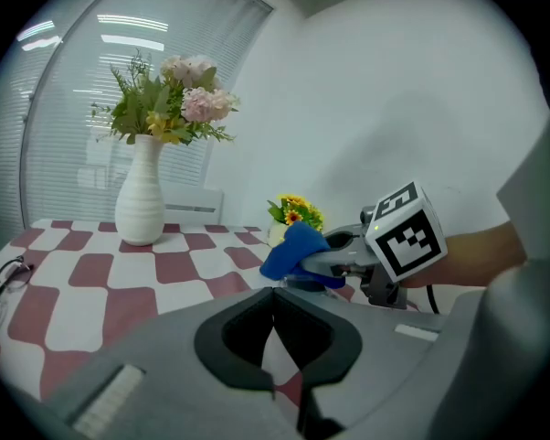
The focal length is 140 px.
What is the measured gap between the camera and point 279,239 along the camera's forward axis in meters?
0.364

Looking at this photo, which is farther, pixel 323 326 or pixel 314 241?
pixel 314 241

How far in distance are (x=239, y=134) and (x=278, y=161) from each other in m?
0.298

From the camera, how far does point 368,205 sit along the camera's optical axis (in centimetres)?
36.6

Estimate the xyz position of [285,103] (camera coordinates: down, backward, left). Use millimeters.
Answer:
(-649, -637, -61)

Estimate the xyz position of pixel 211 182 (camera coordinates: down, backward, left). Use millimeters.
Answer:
(-206, -697, 345)

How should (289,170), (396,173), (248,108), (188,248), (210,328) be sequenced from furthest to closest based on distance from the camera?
(248,108)
(289,170)
(396,173)
(188,248)
(210,328)

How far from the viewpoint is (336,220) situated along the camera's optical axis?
437mm

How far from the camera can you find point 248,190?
2.705 ft

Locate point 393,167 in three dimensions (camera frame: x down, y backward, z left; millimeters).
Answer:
(-151, -313, -340)

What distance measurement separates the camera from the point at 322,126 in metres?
0.479

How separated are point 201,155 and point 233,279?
67.1 centimetres

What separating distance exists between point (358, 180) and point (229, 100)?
406mm

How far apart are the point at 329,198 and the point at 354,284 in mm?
287

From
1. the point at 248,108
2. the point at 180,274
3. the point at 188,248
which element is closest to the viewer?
the point at 180,274

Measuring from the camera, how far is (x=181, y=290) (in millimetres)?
152

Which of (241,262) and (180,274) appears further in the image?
(241,262)

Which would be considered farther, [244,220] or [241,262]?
[244,220]

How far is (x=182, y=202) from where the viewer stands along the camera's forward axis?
594mm

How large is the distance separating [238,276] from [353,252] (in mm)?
182

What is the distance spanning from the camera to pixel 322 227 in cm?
42.2

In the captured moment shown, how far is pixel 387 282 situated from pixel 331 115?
0.595 meters

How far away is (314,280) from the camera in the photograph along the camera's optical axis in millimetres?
217
